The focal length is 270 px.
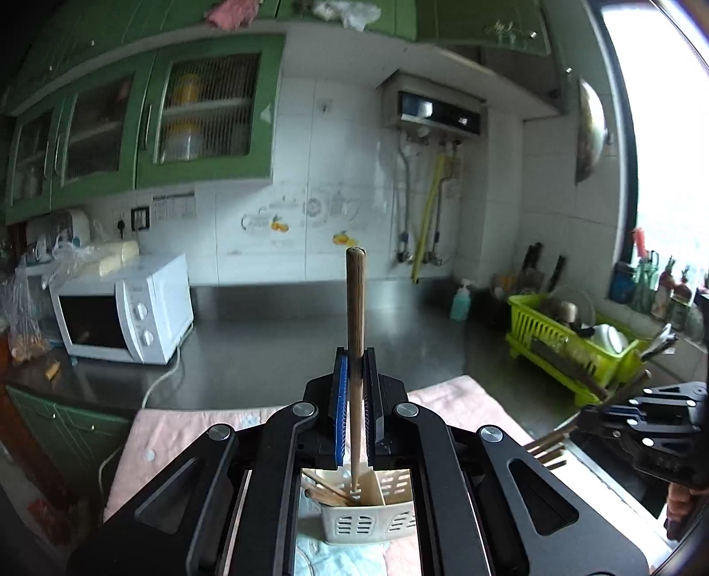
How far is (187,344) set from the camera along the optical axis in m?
0.714

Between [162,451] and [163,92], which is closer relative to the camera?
[162,451]

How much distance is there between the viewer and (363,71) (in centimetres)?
69.6

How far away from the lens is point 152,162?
47.1 centimetres

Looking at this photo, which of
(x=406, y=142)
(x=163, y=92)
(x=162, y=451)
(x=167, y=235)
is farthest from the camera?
(x=406, y=142)

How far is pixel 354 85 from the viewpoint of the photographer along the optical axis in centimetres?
82.4

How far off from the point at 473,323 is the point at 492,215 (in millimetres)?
440

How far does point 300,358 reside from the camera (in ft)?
2.364

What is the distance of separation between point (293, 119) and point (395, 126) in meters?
0.368

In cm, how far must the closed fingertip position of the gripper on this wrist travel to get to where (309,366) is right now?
59.8

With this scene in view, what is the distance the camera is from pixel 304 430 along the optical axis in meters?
0.074

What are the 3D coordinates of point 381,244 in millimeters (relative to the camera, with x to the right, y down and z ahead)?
(92, -164, 1057)

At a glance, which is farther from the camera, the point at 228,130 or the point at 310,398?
the point at 228,130

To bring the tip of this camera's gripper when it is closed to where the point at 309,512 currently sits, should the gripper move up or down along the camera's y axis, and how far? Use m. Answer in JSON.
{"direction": "down", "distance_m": 0.293}

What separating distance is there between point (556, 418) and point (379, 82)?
116.9 centimetres

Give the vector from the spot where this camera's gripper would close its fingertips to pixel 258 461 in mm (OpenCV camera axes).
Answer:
(-25, 10, -74)

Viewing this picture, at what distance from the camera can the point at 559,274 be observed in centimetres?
84.5

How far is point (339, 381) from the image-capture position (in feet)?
0.315

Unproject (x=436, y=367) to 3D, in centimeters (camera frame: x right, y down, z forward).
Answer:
(21.8, 22.5, 70.9)

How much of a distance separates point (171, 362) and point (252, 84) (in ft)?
2.501

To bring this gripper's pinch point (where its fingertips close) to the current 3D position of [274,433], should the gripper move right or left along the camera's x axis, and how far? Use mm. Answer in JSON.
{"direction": "left", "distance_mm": 24}

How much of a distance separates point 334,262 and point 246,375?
0.548 meters

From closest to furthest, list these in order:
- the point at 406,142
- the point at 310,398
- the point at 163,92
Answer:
the point at 310,398 → the point at 163,92 → the point at 406,142

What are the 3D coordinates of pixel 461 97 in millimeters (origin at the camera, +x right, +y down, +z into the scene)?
(371, -678, 757)

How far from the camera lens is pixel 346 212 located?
38.59 inches

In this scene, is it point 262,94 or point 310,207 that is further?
point 310,207

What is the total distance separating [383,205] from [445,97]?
0.482 metres
